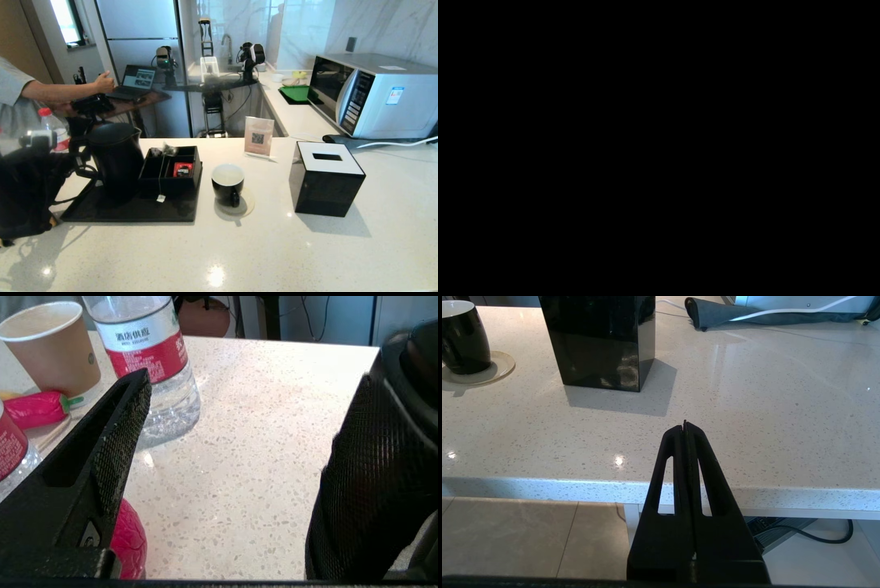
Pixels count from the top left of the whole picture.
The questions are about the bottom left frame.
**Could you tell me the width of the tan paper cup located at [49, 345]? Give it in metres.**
0.072 metres

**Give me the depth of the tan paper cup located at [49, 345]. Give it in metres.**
0.321 metres

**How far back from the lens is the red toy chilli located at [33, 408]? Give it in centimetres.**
33.3 centimetres

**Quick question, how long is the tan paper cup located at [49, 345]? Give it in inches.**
4.3 inches

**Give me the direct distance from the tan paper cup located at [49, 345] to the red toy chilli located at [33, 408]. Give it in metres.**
0.064 metres

